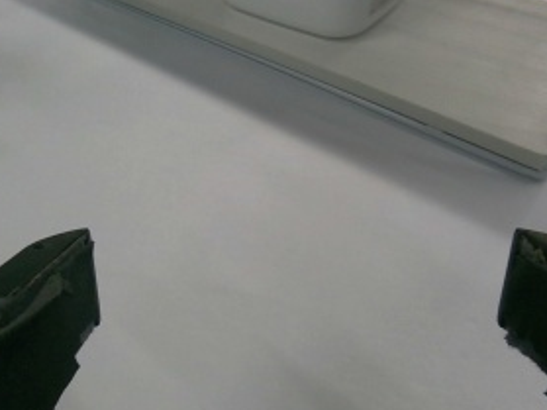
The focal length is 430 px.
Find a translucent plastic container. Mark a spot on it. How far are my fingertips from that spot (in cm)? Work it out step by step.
Where the fingertips would meet: at (293, 244), depth ≈ 11.2 cm
Translucent plastic container: at (334, 10), depth ≈ 26.6 cm
Ahead = object depth - fingertip depth = 26.6 - 11.2 = 15.4 cm
Right of the fingertips ≈ 3.8 cm
Down from the fingertips ≈ -13.7 cm
Total distance = √(ahead² + right² + down²) = √(15.4² + 3.8² + (-13.7)²) = 21.0 cm
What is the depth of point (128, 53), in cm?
30.7
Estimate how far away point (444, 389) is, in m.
0.157
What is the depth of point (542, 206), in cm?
20.5
